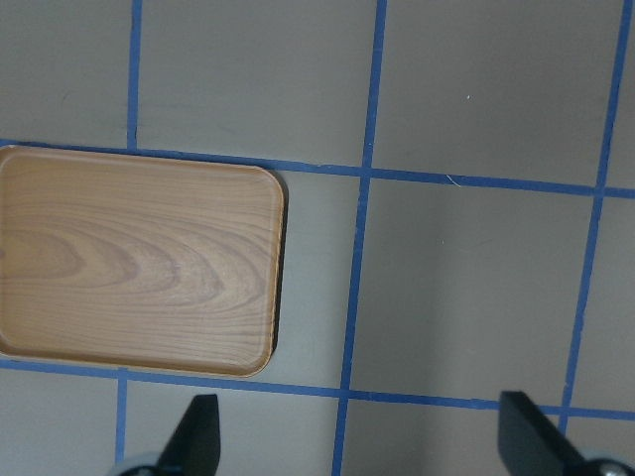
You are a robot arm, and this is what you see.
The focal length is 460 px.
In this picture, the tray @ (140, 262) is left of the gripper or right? Left, I think.
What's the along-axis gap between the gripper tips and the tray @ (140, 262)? Something like 12.9in.
